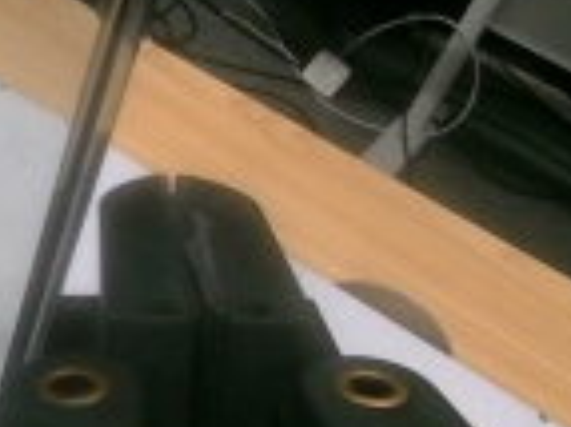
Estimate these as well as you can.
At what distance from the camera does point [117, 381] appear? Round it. 7 cm
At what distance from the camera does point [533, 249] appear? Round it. 155 cm
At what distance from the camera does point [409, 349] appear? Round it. 27 cm
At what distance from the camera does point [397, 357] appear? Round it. 26 cm
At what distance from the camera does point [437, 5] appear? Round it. 158 cm
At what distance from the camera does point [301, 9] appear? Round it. 178 cm
